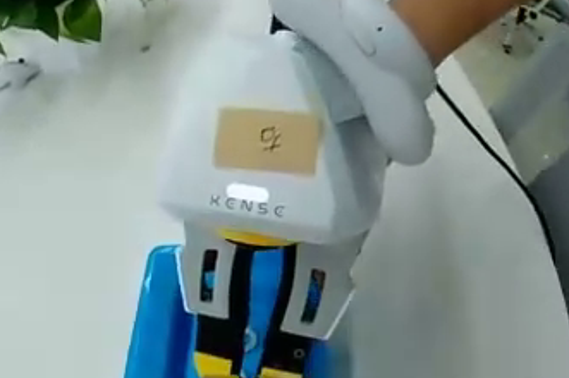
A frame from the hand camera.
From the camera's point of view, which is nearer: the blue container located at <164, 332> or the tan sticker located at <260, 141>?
tan sticker

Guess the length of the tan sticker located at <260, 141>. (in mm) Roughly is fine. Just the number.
25

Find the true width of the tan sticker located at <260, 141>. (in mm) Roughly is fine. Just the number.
15

